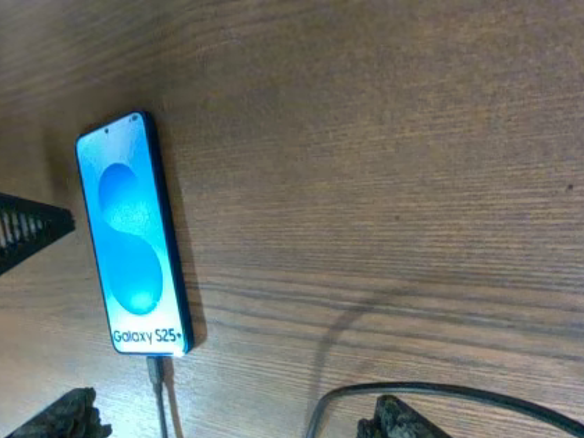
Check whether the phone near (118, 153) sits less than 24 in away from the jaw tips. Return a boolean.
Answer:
true
